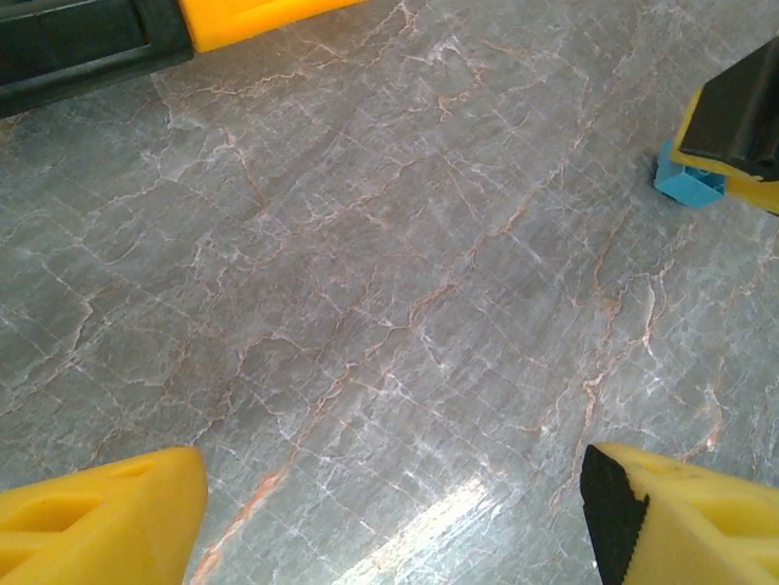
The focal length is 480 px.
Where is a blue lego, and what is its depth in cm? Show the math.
Pixel: (696, 188)
Edges: (657, 160), (716, 199)
Apparent size = √((716 - 657)² + (199 - 160)²) = 71 px
True size ≈ 3.9 cm
Distance from the camera = focal length · true size / apparent size = 480 · 3.9 / 71 = 26.4 cm
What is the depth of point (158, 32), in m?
0.169
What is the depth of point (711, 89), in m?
0.233
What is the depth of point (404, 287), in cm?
21.9
